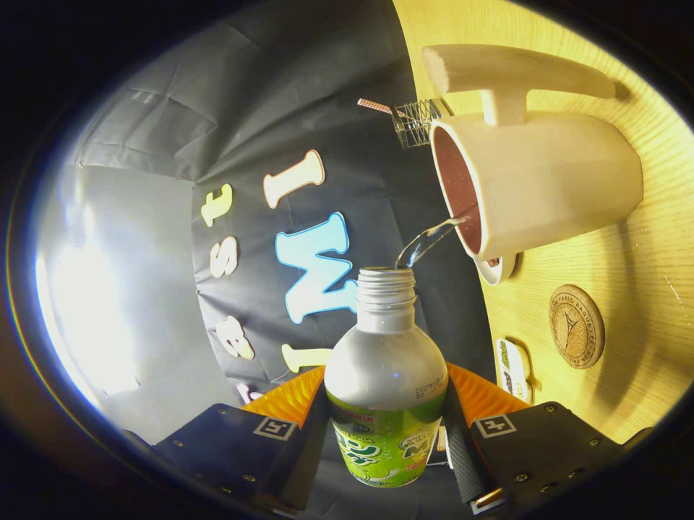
> Which of these is closer to the viewer: the point at (489, 118) or the point at (296, 415)?
the point at (489, 118)
> What's the length of the vector from the point at (371, 361) to the point at (520, 219)?
88mm
> please estimate depth for the point at (427, 186)
598mm
